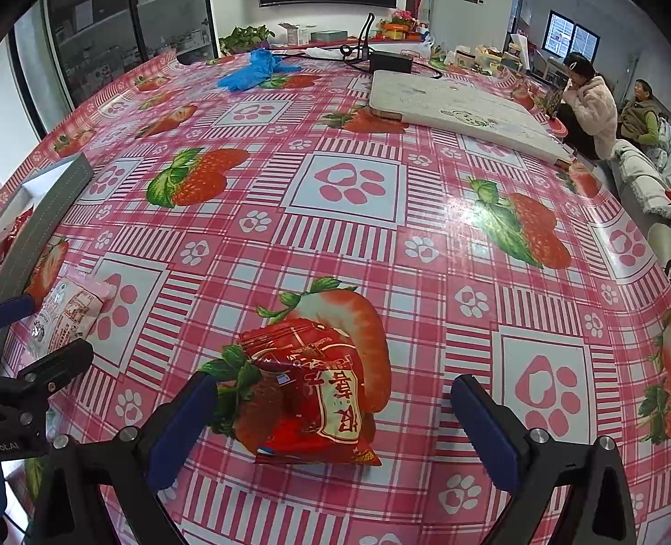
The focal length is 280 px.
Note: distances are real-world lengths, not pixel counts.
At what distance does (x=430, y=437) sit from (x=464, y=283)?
8.0 cm

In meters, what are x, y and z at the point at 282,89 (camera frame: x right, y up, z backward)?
(-0.068, 0.239, -0.304)

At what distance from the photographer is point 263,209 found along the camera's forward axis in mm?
166

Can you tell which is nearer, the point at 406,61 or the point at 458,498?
the point at 458,498

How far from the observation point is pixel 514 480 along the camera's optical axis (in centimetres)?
4.7

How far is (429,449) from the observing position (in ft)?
0.302

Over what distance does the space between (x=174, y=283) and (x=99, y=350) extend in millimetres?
62

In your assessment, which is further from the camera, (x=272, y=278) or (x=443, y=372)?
(x=272, y=278)

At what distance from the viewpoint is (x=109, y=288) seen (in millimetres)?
129

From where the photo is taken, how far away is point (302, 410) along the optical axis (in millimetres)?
88

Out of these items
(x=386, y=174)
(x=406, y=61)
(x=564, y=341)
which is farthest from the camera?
(x=406, y=61)

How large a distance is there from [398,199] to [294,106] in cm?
18.3

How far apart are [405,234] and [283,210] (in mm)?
73

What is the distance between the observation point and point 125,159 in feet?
0.740

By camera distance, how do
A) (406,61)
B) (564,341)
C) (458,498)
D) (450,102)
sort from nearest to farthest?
(458,498) < (564,341) < (450,102) < (406,61)

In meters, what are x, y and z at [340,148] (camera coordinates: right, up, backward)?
(0.004, 0.099, -0.207)

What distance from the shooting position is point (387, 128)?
0.769 ft

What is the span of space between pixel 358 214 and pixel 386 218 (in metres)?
0.017

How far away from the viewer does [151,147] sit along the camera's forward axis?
23.5 cm

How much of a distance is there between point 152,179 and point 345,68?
355mm

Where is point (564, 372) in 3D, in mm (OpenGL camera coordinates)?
(124, -50, -105)

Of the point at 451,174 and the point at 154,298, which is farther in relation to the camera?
the point at 451,174

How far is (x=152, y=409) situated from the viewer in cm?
9.7
